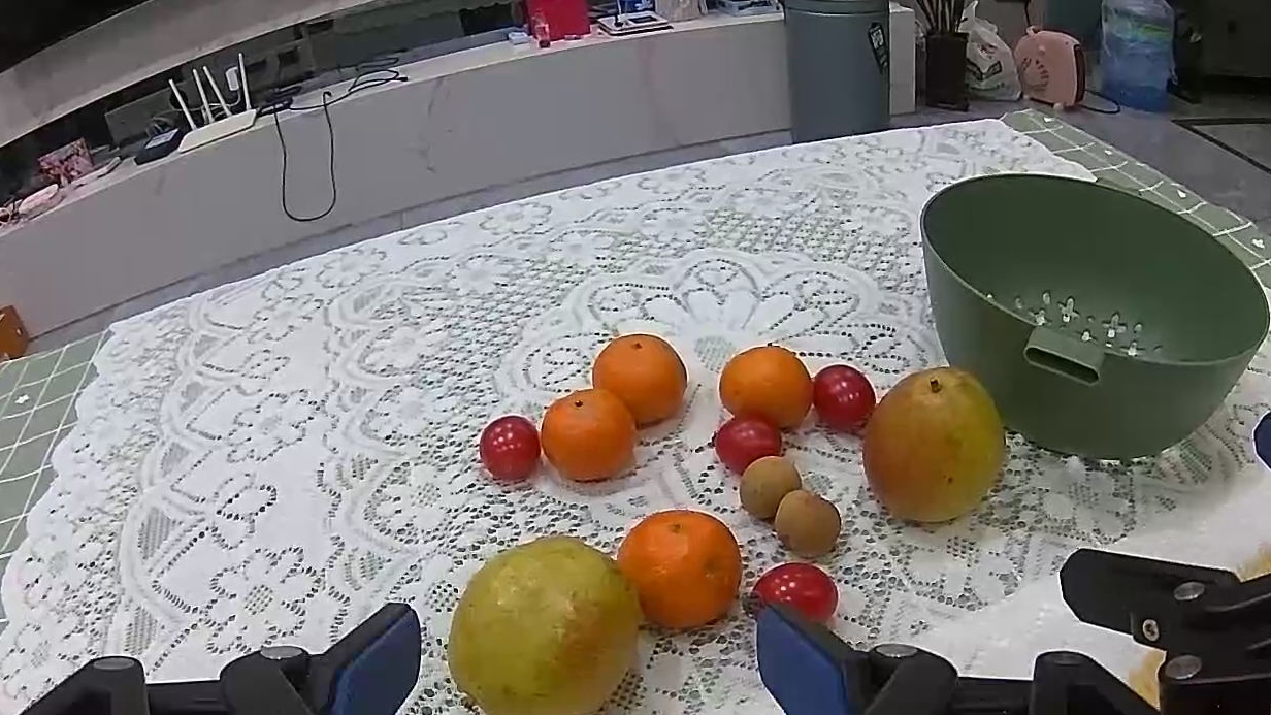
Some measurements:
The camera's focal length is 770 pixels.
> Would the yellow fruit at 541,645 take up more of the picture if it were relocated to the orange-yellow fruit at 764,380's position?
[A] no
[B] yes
[A] no
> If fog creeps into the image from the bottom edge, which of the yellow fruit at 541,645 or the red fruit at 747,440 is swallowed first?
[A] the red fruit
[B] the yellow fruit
[B] the yellow fruit
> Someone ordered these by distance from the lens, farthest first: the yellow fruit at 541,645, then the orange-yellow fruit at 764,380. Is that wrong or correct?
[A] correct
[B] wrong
[B] wrong
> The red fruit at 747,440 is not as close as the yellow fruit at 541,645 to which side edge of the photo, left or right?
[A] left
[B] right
[A] left
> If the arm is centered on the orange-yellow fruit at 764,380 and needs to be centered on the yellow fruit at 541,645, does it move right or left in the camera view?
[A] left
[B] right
[A] left
